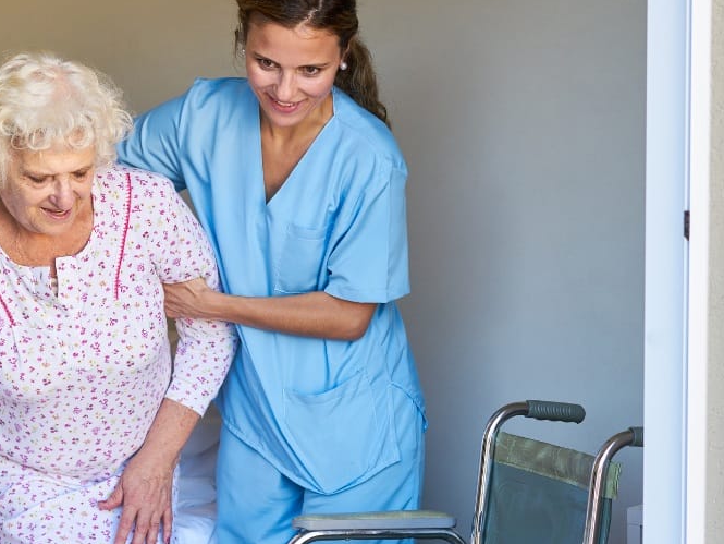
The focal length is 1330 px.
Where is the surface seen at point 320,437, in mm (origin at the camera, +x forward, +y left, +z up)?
(2391, 75, -298)

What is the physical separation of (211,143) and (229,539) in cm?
73

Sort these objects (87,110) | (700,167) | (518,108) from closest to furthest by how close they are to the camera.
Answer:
1. (700,167)
2. (87,110)
3. (518,108)

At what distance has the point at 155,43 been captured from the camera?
3.70 m

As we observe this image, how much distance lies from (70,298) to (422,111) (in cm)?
124

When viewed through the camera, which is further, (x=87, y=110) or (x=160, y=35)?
(x=160, y=35)

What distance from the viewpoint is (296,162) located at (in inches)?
95.8

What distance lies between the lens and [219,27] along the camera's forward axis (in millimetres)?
3547

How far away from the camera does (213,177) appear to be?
2424 millimetres

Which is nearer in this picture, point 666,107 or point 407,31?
point 666,107

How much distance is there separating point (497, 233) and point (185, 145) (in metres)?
0.82

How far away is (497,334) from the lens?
2989mm

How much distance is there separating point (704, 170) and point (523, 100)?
1.38 m

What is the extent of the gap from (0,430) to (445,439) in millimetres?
1219

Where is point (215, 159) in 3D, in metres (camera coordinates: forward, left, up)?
(2.43, 0.27, 0.20)

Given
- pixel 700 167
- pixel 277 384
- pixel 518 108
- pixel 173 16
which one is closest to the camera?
pixel 700 167

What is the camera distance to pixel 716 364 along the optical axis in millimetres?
1531

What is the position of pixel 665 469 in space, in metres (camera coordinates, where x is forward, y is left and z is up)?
(1.57, -0.36, -0.23)

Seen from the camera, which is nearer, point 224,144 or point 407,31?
point 224,144

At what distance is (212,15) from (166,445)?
5.15 feet

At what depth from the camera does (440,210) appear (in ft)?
10.2

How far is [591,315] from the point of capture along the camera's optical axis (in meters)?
2.77

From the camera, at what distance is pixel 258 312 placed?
7.63 feet
